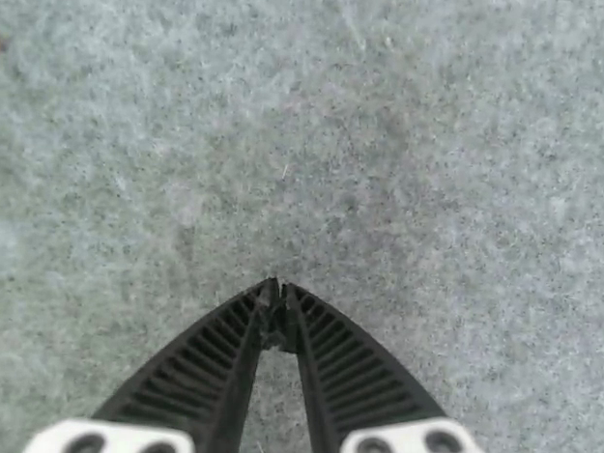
camera range to pixel (34, 9):
15 centimeters
pixel (589, 185) camera depth:
19 centimeters
pixel (457, 202) depth from viewpoint:
18 centimeters
pixel (491, 369) to pixel (517, 304) dist:
3 centimeters
